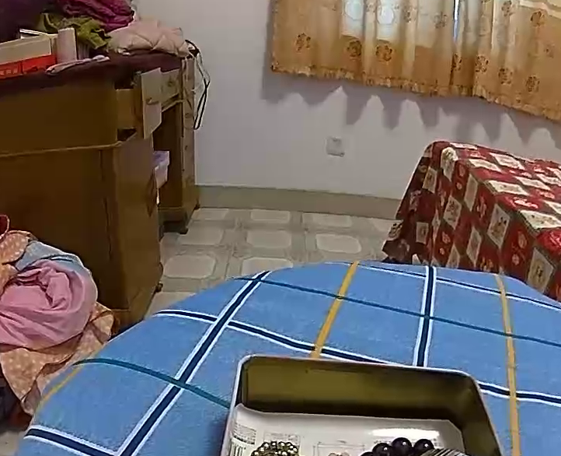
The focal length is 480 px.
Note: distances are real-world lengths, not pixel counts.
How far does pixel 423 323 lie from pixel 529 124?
2214 millimetres

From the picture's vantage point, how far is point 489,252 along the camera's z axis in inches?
36.92

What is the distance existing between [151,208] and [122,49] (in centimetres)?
53.0

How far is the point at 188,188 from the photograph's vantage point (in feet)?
7.00

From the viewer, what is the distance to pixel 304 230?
7.109 ft

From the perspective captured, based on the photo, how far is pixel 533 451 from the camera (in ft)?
0.87

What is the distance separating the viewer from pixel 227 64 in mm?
2132

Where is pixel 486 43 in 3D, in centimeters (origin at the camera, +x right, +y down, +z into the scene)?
(92.9, -89.8, 195.0)

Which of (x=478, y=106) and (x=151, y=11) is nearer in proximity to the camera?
(x=151, y=11)

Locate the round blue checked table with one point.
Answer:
(151, 419)

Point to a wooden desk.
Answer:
[64, 186]

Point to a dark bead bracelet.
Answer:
[392, 450]

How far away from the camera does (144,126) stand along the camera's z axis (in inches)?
43.95

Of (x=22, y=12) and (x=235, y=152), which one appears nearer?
(x=22, y=12)

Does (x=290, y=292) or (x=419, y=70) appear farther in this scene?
(x=419, y=70)

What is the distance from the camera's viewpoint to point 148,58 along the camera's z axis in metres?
1.27

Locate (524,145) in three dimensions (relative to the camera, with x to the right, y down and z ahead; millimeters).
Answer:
(1233, -496, 2220)

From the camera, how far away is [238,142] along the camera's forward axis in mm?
2287

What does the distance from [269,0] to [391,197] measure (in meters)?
1.11

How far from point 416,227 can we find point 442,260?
11.99 inches

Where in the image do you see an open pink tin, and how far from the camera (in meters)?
(480, 420), 0.246 meters
